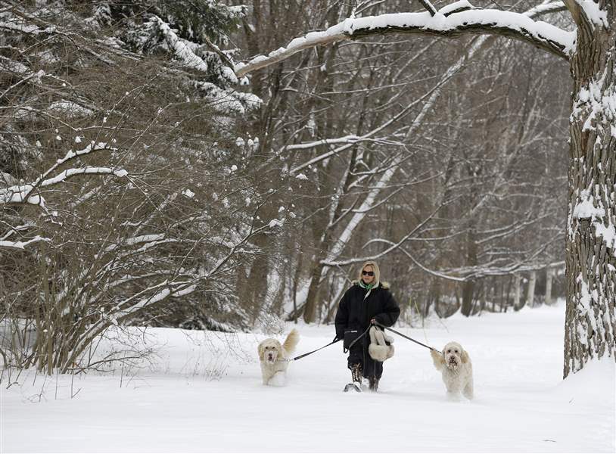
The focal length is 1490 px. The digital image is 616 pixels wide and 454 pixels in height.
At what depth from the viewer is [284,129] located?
40.2 metres

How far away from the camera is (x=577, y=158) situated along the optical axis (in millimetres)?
18281

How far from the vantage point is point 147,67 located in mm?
19406

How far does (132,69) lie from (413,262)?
2961 cm

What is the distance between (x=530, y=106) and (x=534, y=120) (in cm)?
99

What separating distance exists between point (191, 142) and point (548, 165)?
153ft

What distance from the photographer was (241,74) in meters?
19.0

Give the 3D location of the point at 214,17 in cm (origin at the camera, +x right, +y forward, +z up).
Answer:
(-173, 2758, 390)

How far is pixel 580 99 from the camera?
18.1 metres

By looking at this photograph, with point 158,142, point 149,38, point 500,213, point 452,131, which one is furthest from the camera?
point 500,213

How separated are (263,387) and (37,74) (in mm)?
5163

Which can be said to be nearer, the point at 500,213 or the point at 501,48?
the point at 501,48

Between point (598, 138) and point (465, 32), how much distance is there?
2.11 meters

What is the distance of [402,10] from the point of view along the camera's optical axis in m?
40.0

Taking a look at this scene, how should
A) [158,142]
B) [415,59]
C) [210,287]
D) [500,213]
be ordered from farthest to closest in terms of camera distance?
[500,213]
[415,59]
[210,287]
[158,142]

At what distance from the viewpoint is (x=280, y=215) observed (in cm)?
2294

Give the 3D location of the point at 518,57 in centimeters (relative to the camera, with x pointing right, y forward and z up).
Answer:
(807, 5687, 650)

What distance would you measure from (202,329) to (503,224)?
38539 millimetres

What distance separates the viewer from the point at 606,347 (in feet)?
56.3

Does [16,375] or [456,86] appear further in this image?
[456,86]

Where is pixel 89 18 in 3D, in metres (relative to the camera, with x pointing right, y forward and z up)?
(-3.32, 22.56, 3.17)

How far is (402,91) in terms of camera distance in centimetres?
4094

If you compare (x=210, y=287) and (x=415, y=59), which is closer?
(x=210, y=287)
